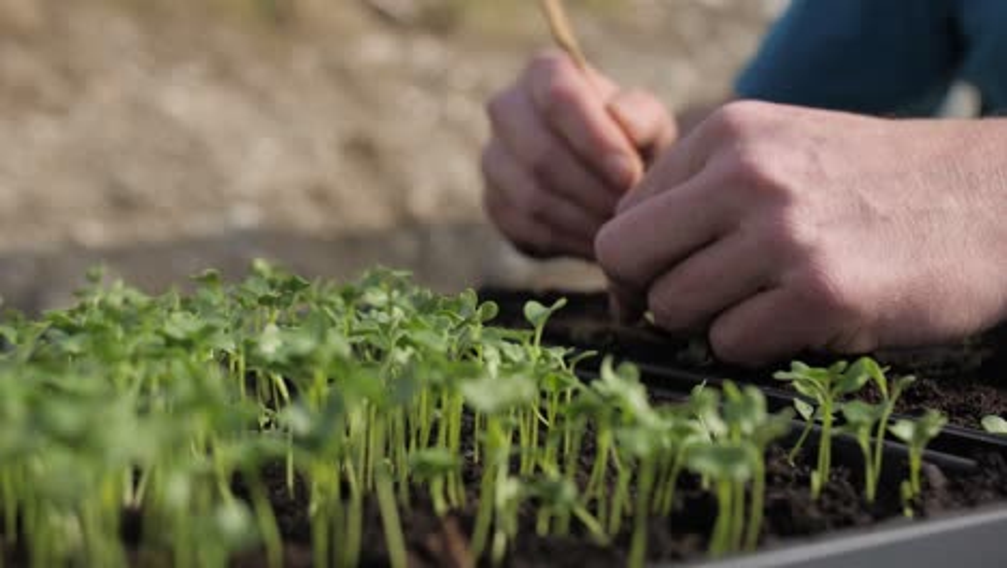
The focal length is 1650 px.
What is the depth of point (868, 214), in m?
0.677
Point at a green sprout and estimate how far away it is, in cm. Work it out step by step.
Pixel: (827, 405)
Edges: (816, 498), (825, 368)
Span in pixels = sqrt((825 - 816)^2 + (498 - 368)^2) = 130 px
True span ≈ 4.5 cm
Distance from the camera = focal length * true span / span in pixels = 1650 * 4.5 / 130 = 57.1 cm
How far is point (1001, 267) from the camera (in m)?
0.700
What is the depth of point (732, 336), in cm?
68.8
